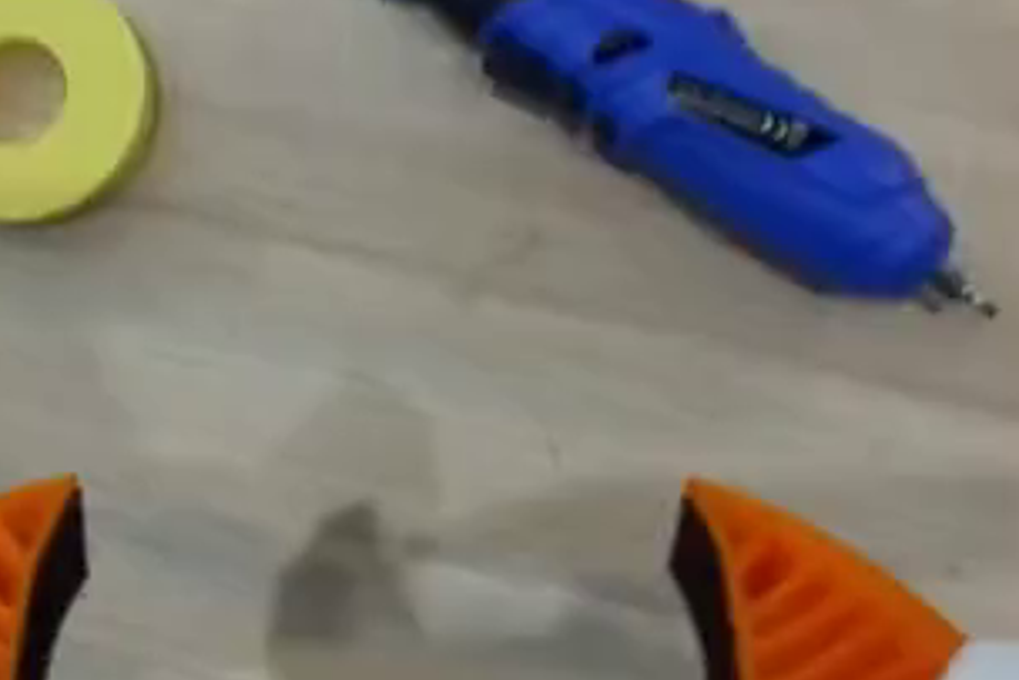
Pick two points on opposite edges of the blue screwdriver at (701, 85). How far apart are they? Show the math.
True size ≈ 5.1 cm
Edges: (645, 175), (736, 31)
Size in the image = √((736 − 645)² + (175 − 31)²) = 170 px
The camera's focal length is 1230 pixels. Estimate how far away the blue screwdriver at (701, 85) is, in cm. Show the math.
Depth = focal length × true size / size in the image = 1230 × 5.1 / 170 = 36.9 cm
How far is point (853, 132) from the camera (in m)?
0.365
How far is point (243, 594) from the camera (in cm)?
41.2
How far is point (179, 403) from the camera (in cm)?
41.7
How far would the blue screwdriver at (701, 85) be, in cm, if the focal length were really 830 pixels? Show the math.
Depth = focal length × true size / size in the image = 830 × 5.1 / 170 = 24.9 cm
